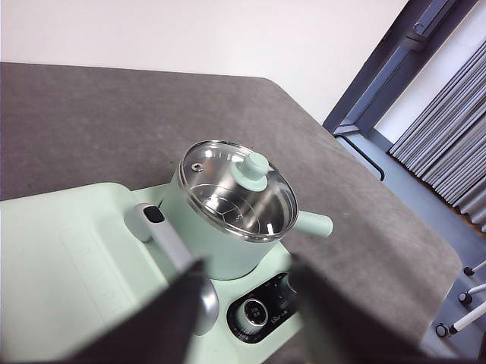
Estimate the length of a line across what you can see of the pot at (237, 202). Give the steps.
True span ≈ 15.7 cm
Opposite edges: (195, 145), (270, 249)
Span in pixels = √((270 − 195)² + (249 − 145)²) = 128 px
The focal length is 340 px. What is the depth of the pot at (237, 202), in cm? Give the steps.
Depth = focal length × true span / span in pixels = 340 × 15.7 / 128 = 41.7 cm
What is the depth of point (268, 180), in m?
0.425
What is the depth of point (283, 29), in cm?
101.7
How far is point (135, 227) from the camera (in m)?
0.355
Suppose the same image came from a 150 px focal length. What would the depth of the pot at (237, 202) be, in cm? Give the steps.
Depth = focal length × true span / span in pixels = 150 × 15.7 / 128 = 18.4 cm
